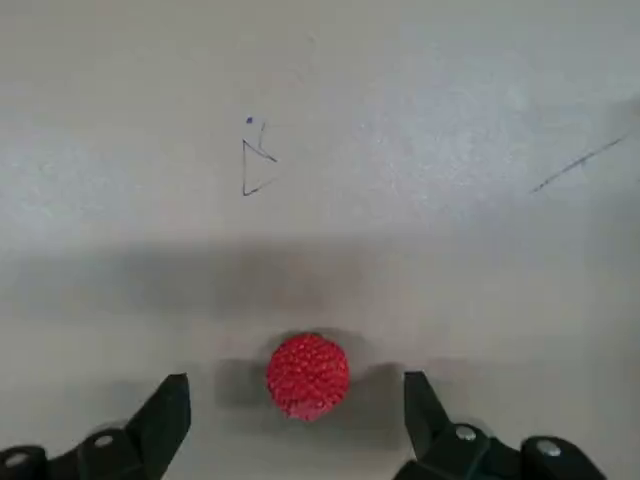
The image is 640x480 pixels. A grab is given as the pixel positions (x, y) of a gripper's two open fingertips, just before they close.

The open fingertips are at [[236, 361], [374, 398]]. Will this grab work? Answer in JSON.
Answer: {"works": true}

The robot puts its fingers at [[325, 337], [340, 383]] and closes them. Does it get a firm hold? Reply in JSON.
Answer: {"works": false, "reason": "too_narrow"}

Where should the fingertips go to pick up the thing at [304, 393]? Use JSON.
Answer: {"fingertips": [[243, 355], [374, 376]]}

